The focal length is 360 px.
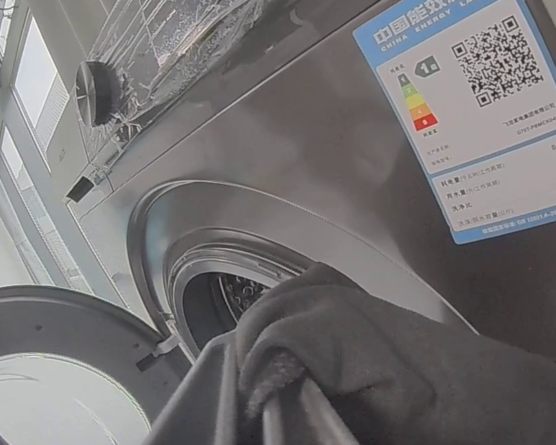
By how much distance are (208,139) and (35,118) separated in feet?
8.65

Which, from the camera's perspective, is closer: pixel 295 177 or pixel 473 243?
pixel 473 243

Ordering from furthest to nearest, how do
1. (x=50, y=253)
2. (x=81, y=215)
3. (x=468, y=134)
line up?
(x=50, y=253)
(x=81, y=215)
(x=468, y=134)

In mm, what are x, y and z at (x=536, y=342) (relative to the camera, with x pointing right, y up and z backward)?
(133, -67, -165)

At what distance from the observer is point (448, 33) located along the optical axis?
4.64 inches

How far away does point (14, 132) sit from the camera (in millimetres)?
2283

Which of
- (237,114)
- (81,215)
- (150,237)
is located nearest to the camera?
(237,114)

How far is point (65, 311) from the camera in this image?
0.41 meters

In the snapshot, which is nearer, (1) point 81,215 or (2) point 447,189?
(2) point 447,189

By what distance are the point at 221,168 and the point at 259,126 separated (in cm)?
5.1

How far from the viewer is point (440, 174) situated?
152 mm

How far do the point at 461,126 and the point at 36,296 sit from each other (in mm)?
482

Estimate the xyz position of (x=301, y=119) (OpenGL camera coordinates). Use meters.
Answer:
(0.012, 0.052, -0.178)

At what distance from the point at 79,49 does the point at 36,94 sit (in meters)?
1.46

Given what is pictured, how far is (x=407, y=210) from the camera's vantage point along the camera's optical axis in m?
0.17

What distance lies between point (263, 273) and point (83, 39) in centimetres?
102.8

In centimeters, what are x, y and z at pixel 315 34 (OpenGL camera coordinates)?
(1.8, 8.4, -14.7)

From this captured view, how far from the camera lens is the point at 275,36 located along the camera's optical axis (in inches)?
6.21

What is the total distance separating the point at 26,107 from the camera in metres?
2.16

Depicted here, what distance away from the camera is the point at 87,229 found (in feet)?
1.60

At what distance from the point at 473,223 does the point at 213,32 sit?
159 mm

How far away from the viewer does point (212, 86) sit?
0.20 metres

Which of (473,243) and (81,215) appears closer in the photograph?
(473,243)
